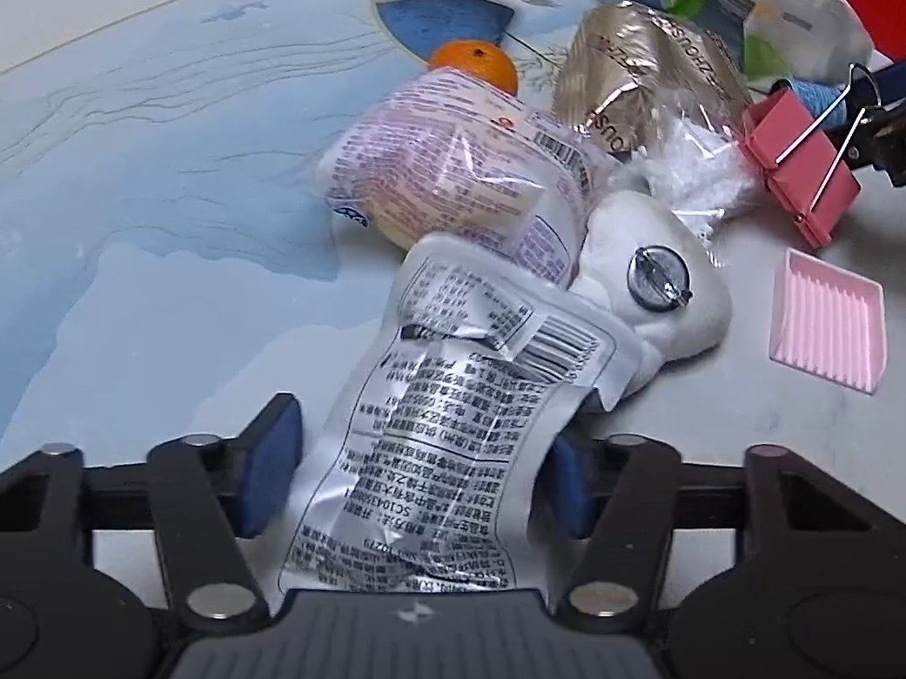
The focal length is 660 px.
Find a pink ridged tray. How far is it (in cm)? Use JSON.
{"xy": [830, 322], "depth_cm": 19.1}
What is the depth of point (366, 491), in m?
0.132
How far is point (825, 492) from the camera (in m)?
0.077
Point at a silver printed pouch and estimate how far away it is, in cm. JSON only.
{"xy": [447, 440], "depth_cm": 13.3}
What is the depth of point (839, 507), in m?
0.073
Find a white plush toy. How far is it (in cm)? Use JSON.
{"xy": [665, 292], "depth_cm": 17.0}
